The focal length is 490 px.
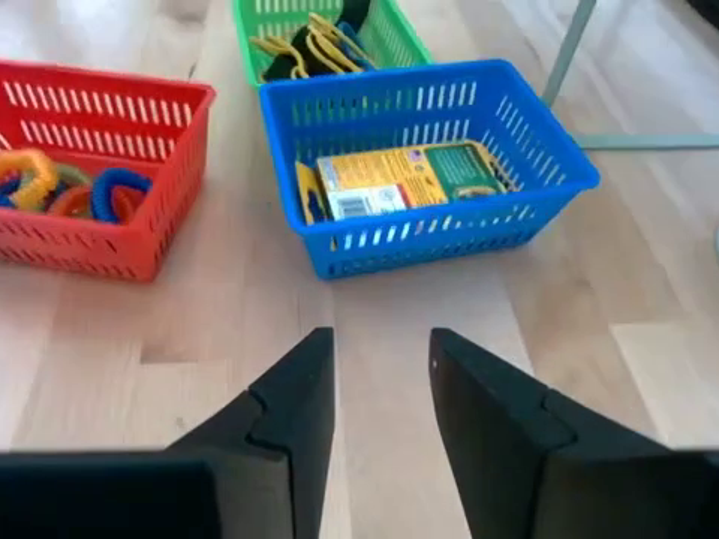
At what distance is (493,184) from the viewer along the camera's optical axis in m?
0.28

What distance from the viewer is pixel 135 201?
0.898ft

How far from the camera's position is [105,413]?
211 millimetres

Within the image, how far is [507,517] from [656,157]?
350mm

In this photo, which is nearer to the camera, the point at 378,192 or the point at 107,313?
the point at 107,313

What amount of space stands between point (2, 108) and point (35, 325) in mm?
145

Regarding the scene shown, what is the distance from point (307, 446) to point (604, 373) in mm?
216

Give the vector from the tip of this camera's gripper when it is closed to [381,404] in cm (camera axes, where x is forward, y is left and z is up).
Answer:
(11.3, -0.3, -4.3)

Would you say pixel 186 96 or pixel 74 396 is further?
pixel 186 96

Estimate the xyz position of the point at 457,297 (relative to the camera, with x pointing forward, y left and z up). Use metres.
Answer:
(0.262, -0.052, -0.015)

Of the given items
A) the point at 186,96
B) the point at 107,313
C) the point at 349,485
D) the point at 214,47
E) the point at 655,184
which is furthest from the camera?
the point at 214,47

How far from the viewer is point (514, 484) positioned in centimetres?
6.8

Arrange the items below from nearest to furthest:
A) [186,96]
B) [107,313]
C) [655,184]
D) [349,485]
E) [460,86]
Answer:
[349,485]
[107,313]
[186,96]
[460,86]
[655,184]

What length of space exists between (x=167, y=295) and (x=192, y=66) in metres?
0.22

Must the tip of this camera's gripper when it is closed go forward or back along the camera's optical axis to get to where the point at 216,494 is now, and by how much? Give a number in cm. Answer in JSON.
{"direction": "back", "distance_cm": 7.5}

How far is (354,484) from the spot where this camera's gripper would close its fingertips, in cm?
11.5

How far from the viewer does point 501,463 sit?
7.2 cm

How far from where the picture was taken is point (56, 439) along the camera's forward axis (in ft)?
0.66

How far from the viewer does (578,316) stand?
259 mm

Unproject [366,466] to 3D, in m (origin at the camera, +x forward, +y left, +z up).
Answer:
(0.205, -0.003, -0.083)

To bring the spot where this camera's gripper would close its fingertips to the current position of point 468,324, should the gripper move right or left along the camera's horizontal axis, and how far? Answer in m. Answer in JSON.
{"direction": "right", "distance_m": 0.049}

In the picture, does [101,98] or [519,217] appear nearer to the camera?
[519,217]

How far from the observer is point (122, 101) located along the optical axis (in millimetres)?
276

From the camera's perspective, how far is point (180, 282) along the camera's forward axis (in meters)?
0.26

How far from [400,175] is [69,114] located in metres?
0.20

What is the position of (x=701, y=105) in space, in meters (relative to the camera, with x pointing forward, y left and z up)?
(0.386, -0.267, 0.128)

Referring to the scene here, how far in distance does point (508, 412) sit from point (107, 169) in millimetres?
256
